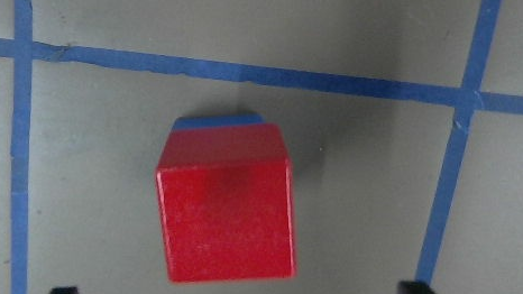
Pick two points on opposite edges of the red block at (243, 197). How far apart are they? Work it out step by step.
Actual size ≈ 4.9 cm
Endpoints: (158, 201), (292, 195)
Size in pixels = √((292 - 158)² + (201 - 195)²) = 134 px
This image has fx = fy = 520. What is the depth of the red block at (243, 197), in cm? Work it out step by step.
Depth = focal length · actual size / size in pixels = 520 · 4.9 / 134 = 19.0 cm
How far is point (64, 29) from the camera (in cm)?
27.5
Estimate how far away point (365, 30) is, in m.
0.265
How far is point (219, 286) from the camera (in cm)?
30.9
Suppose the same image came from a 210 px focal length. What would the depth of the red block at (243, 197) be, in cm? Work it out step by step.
Depth = focal length · actual size / size in pixels = 210 · 4.9 / 134 = 7.7 cm
